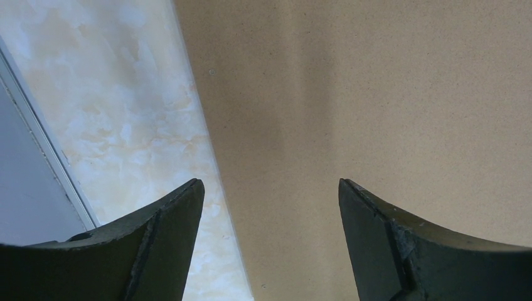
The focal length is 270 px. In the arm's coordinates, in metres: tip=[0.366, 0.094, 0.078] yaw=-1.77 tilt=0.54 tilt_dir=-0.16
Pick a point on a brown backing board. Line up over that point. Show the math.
Brown backing board: pixel (376, 95)
Spot straight below the gripper: (272, 151)
Gap right in the image ≈ 0.073 m
Gap up in the image ≈ 0.043 m
Image right, in the arm's axes = (cos(yaw), sin(yaw)) = (cos(-1.77), sin(-1.77)) = (-0.198, -0.980)
Image up, in the arm's axes = (-sin(yaw), cos(yaw)) = (0.980, -0.198)
Move = gap right * image right + gap up * image up = 0.073 * (-0.198, -0.980) + 0.043 * (0.980, -0.198) = (0.028, -0.080) m
New position = tip + move = (0.366, 0.094) + (0.028, -0.080) = (0.394, 0.014) m
Distance to move = sqrt(0.028^2 + (-0.080)^2) = 0.085 m
Lined up before the move (within 0.02 m)? 0.085 >= 0.02, so no
